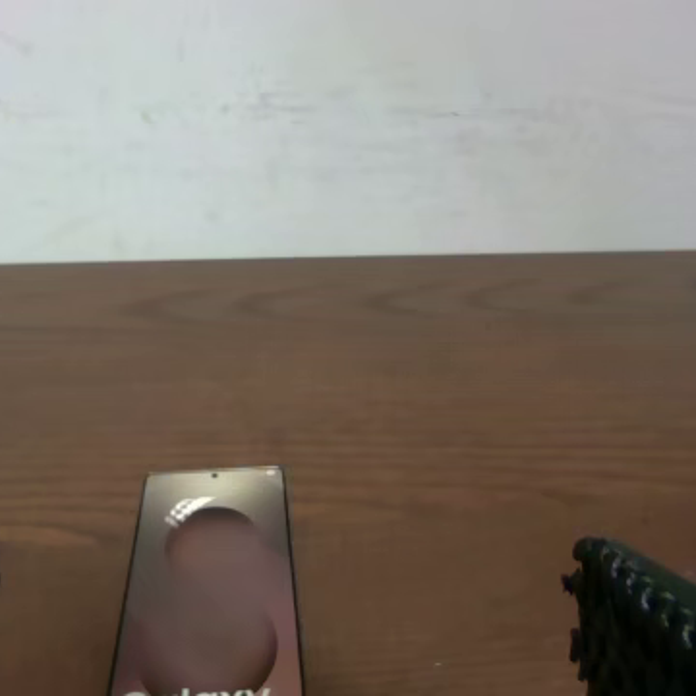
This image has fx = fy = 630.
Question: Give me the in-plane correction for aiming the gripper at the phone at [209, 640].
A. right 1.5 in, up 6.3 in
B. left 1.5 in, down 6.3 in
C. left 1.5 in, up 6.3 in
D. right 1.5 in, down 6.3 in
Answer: B

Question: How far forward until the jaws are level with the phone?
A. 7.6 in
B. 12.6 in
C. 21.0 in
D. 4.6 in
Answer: D

